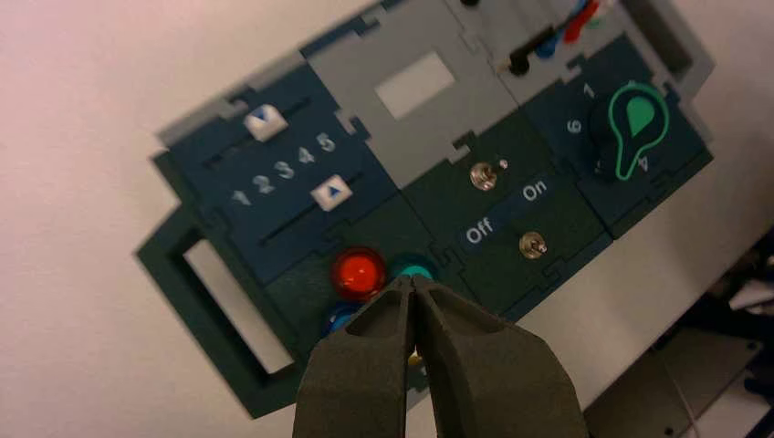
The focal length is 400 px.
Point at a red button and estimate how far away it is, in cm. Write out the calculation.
Pixel: (359, 266)
Endpoints: (358, 247), (358, 300)
Apparent size = 300 - 247 = 53 px
True size ≈ 3.1 cm
Distance = focal length · true size / apparent size = 400 · 3.1 / 53 = 23.4 cm
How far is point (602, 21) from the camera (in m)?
0.27
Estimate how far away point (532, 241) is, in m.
0.25
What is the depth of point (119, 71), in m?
0.31
